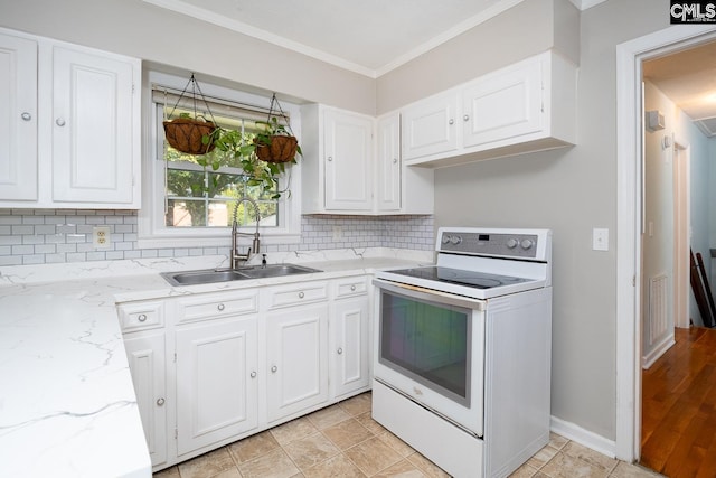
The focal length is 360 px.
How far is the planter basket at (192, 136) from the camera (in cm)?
209.8
